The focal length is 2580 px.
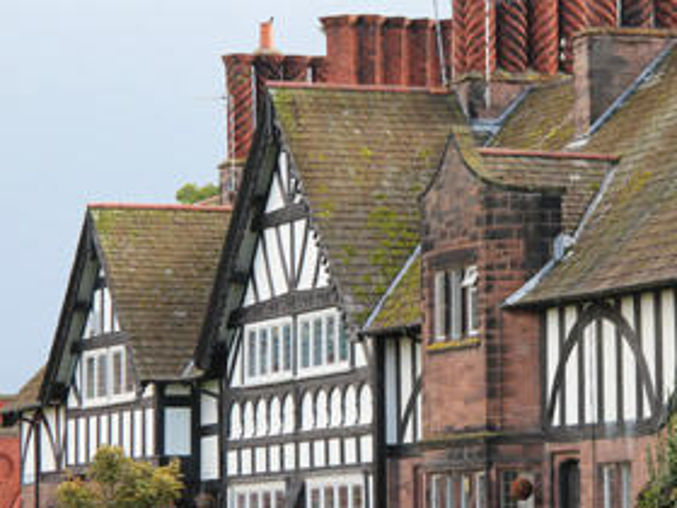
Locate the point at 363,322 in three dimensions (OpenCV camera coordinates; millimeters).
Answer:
(431, 1167, 43704)

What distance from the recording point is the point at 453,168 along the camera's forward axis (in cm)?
3941

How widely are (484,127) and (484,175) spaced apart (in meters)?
11.1

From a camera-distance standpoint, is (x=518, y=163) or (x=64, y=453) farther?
(x=64, y=453)

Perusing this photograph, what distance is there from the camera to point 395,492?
43.5 m

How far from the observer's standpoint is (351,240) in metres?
44.7

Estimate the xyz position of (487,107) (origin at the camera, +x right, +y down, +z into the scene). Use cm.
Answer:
(288, -283, 4980)

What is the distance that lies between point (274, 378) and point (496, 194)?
10.4 m

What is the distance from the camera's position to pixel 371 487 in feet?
143

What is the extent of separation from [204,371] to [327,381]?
4.72 meters

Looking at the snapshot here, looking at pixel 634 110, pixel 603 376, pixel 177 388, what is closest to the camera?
pixel 603 376

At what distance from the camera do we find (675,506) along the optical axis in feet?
112

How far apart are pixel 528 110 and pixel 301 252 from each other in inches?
231

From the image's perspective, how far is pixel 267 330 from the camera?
1895 inches

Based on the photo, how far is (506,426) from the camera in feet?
127

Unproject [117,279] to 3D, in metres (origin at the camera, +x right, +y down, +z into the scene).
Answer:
(-4.48, 0.51, 52.55)

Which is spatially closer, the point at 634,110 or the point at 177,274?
the point at 634,110

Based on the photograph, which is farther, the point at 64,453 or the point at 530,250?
the point at 64,453

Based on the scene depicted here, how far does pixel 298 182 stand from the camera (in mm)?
45864

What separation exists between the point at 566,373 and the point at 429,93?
12.8 metres

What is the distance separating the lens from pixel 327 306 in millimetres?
45358

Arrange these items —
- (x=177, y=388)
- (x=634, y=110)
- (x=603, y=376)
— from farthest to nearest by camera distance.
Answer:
(x=177, y=388) → (x=634, y=110) → (x=603, y=376)

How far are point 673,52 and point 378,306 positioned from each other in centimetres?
695
